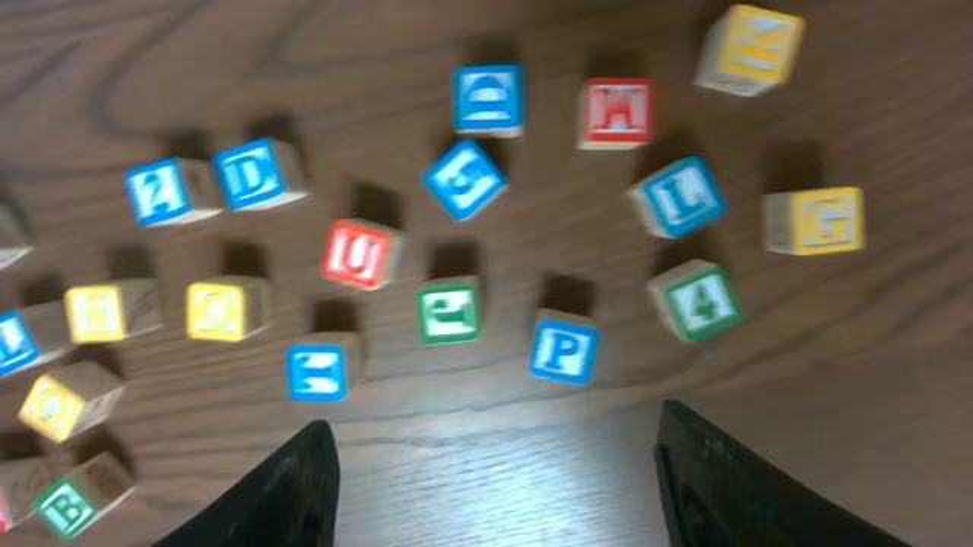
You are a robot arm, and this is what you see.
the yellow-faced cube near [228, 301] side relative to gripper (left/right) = left
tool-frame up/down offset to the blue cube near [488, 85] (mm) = up by 54
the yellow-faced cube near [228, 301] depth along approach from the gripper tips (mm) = 159
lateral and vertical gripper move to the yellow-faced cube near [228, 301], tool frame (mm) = left by 136 and down by 52
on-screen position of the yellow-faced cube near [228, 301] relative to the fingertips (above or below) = above
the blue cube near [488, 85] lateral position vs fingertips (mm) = right by 2
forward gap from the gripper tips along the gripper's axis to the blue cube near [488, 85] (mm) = 182
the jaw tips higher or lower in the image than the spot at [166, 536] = higher
